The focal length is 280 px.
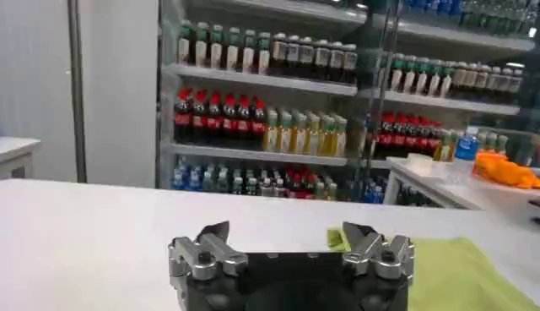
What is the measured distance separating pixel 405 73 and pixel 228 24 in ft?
3.216

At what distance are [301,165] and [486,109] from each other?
1060 mm

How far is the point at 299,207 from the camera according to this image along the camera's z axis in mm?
641

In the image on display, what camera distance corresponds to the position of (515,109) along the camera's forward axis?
155.9 centimetres

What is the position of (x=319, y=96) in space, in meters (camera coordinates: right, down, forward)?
(0.294, -0.377, 1.692)

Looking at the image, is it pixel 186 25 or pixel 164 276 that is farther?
pixel 186 25

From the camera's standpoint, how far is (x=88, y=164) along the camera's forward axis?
6.105 feet

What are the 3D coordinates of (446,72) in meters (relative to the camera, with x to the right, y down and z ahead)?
(0.934, -0.460, 1.468)

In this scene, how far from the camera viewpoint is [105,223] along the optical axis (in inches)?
18.97

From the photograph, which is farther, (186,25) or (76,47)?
(76,47)

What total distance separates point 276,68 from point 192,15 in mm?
577

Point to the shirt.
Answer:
(456, 275)

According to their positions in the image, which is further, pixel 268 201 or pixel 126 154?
pixel 126 154

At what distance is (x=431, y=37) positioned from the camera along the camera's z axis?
144.6cm

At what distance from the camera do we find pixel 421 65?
4.721 ft

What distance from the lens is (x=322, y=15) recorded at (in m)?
1.320

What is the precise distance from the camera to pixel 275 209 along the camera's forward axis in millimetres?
616

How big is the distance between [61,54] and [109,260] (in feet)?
6.056
